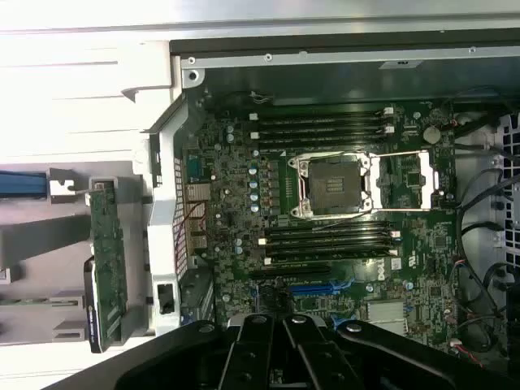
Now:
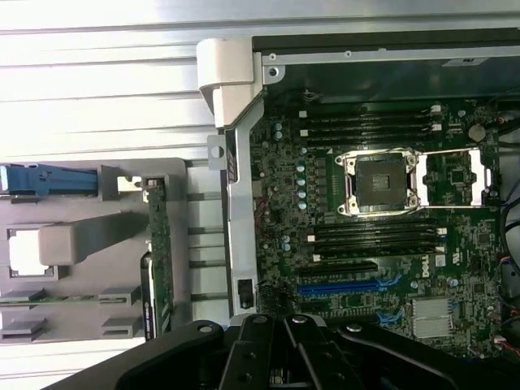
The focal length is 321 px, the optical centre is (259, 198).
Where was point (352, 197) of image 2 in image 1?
[305, 199]
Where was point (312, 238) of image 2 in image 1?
[263, 241]
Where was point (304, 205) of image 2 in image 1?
[256, 208]
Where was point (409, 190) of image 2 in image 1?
[363, 193]
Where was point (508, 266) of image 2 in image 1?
[464, 269]
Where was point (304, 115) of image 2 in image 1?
[255, 118]
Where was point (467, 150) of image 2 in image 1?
[418, 153]
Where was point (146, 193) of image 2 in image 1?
[88, 197]
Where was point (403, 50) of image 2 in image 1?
[325, 53]
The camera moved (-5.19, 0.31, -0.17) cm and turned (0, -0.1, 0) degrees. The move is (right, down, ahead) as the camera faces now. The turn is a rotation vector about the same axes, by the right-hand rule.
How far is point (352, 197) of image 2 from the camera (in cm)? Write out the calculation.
Match in image 1: (305, 199)
Lens distortion: small
With the camera's turn undone = (305, 199) rotated by (0, 0.1, 0) degrees = (306, 199)
Shift in x = 306 - 352 = -46 px
Pixels from centre = 306 - 259 = 47 px
Depth = (focal length × move right - pixels from centre × move ahead) / shift = (321 × (-5.19) - 47 × (-0.17)) / (-46) = (-1665.99 - (-7.99)) / (-46) = -1658 / (-46) = 36.0 cm
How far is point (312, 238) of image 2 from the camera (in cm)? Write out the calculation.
Match in image 1: (263, 241)
Lens distortion: small
With the camera's turn undone = (263, 241) rotated by (0, 0.1, 0) degrees = (264, 241)
Shift in x = 264 - 312 = -48 px
Pixels from centre = 264 - 259 = 5 px
Depth = (focal length × move right - pixels from centre × move ahead) / shift = (321 × (-5.19) - 5 × (-0.17)) / (-48) = (-1665.99 - (-0.85)) / (-48) = -1665.14 / (-48) = 34.7 cm
